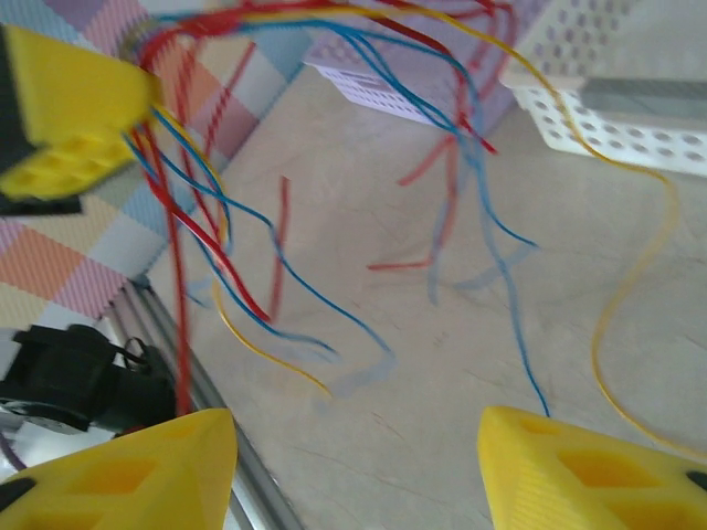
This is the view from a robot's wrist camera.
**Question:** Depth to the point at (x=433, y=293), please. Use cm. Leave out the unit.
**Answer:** 33.7

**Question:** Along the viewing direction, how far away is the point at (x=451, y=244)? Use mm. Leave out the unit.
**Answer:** 350

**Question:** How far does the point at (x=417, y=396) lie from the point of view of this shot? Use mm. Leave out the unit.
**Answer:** 302

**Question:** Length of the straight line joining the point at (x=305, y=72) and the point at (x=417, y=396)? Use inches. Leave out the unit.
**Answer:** 23.0

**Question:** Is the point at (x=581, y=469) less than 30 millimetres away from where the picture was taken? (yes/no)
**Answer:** no

